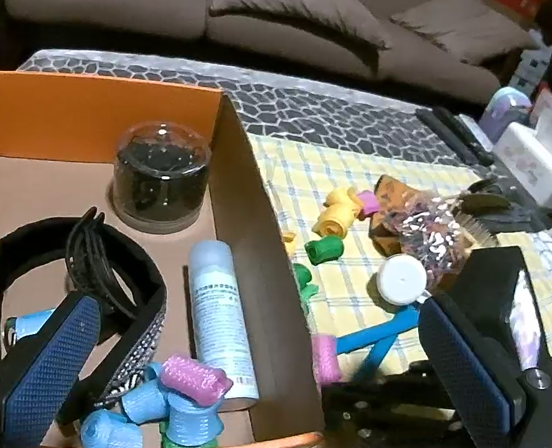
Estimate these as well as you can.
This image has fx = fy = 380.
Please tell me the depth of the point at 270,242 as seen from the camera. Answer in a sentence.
It's 23.5 centimeters away.
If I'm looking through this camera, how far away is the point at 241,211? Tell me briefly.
28.3 centimeters, roughly.
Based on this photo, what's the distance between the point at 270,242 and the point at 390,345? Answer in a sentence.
It comes to 14.7 centimeters.
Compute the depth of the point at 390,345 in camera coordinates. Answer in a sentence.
It's roughly 29.7 centimeters from the lens.
